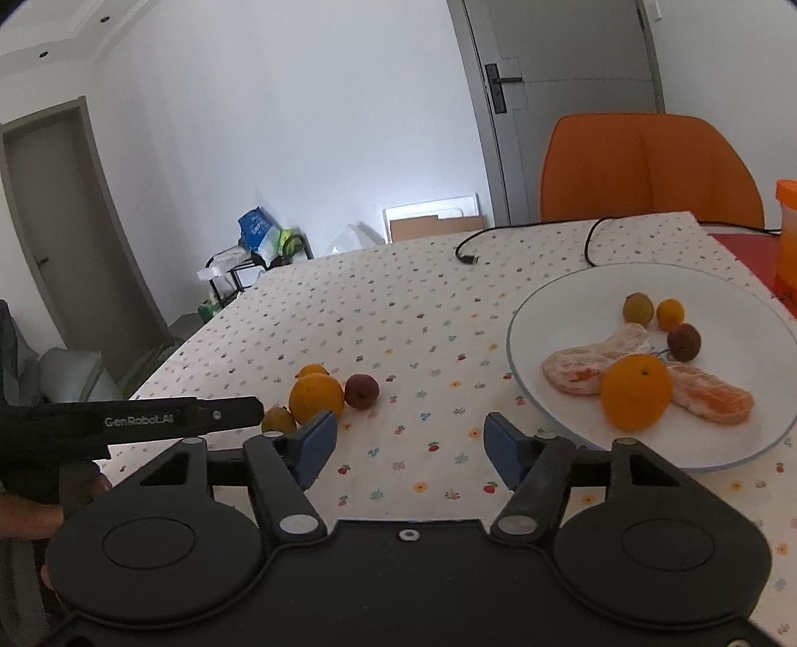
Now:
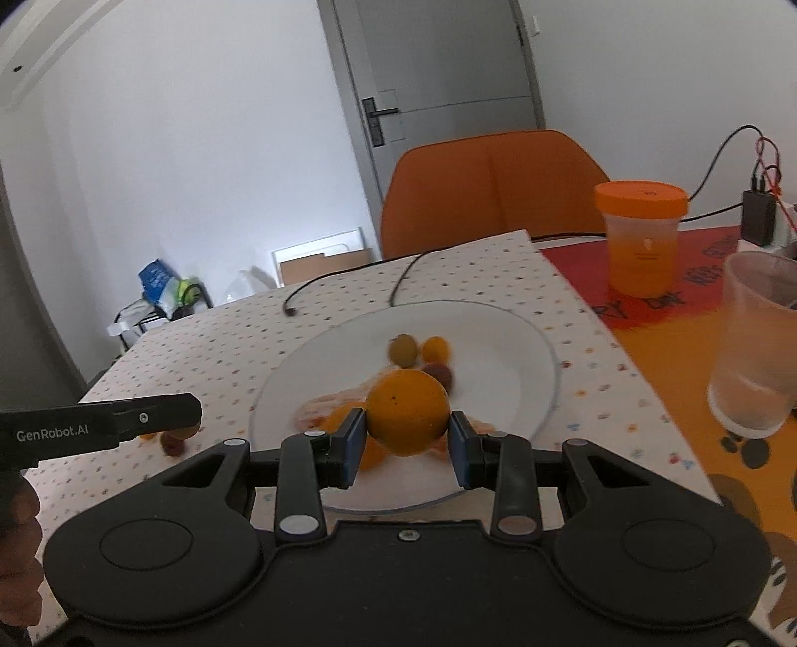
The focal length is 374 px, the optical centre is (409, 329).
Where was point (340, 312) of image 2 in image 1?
[531, 266]
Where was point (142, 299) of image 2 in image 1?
[238, 246]
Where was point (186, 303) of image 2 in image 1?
[286, 253]
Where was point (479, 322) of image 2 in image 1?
[707, 291]
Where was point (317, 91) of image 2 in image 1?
[437, 52]
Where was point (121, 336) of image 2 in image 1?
[211, 281]
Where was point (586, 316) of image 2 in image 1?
[776, 302]
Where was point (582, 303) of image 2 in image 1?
[767, 290]
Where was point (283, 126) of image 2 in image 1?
[401, 84]
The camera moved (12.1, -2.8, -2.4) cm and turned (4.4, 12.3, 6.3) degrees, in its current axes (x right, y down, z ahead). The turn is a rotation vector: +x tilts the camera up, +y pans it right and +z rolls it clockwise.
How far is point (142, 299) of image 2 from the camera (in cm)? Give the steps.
Same point in image 1: (238, 246)
Lens distortion: too large to triangulate
Depth by eye ≈ 172.6 cm
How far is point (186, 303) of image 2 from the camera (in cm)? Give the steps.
Same point in image 1: (286, 253)
Lens distortion: too large to triangulate
Depth by eye ≈ 166.6 cm
